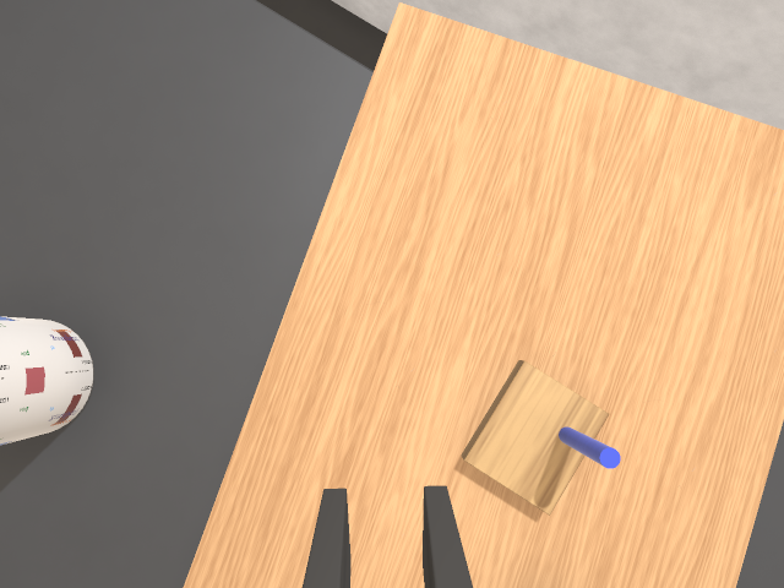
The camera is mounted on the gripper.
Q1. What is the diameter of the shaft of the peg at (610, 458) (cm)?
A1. 1.0

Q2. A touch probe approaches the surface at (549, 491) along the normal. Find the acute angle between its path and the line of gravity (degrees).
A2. 0

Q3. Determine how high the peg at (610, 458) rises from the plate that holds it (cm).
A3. 6.7

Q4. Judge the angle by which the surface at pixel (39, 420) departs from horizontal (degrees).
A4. 90

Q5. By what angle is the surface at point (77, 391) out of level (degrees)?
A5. 90

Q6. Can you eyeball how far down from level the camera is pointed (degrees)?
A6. 85

